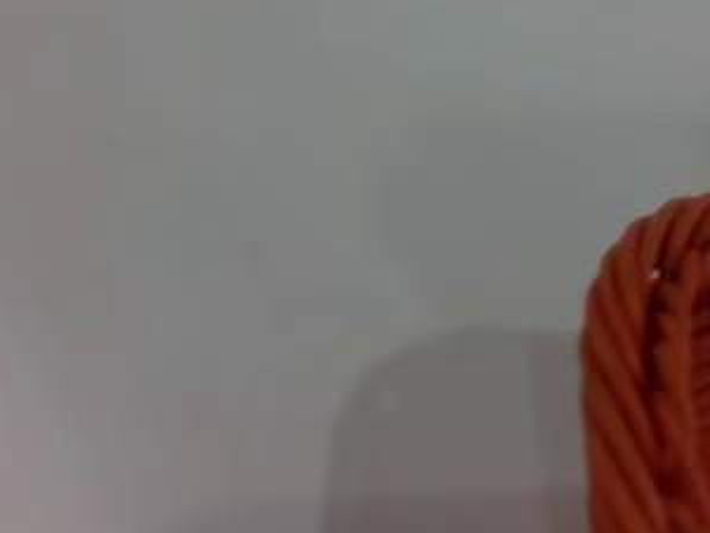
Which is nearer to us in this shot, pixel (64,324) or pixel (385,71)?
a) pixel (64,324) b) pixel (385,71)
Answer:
a
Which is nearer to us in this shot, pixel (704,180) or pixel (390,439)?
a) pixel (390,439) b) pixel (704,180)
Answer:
a
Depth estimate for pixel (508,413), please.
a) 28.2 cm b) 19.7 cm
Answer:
a
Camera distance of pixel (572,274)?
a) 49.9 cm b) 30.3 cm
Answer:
b
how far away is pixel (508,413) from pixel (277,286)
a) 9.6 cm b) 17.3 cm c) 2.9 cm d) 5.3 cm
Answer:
d
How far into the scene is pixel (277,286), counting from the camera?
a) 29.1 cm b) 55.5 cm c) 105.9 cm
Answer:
a
